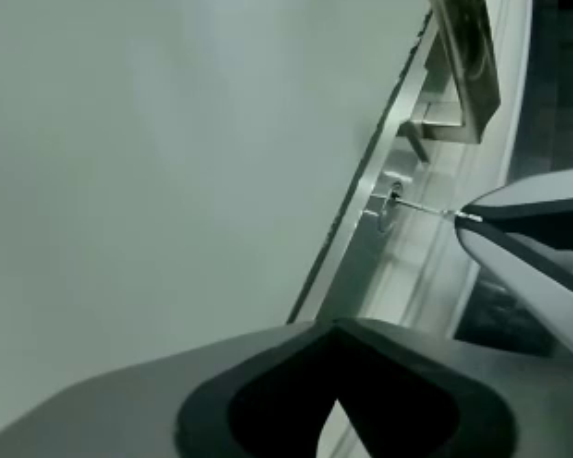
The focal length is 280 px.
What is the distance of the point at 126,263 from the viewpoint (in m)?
0.100

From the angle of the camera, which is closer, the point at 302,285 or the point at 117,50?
the point at 117,50

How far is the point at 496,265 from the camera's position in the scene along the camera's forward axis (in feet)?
0.388

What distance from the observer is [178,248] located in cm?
11.2

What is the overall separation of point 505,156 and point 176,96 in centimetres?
34.8

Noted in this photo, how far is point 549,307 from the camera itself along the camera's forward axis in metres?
0.097

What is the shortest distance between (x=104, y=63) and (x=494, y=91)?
0.617 feet

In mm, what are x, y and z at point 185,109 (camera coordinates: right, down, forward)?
(-38, -43, 95)

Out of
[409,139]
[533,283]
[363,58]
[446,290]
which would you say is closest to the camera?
[533,283]

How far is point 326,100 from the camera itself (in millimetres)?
136

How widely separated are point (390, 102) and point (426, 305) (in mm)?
175

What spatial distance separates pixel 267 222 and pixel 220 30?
0.287 ft

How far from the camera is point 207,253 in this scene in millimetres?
122

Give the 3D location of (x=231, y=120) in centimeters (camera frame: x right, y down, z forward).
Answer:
(-2.3, -4.3, 10.8)

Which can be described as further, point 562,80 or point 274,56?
point 562,80

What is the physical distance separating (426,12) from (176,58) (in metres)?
0.215

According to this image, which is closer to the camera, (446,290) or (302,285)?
(302,285)

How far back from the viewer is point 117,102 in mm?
80

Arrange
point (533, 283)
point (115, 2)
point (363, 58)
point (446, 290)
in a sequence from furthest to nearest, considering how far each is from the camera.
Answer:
1. point (446, 290)
2. point (363, 58)
3. point (533, 283)
4. point (115, 2)

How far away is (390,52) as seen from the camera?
0.159m

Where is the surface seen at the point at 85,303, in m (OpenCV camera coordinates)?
(-0.073, 0.029, 0.094)

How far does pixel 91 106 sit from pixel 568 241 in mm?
224

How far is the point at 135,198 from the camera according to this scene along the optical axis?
3.74 inches
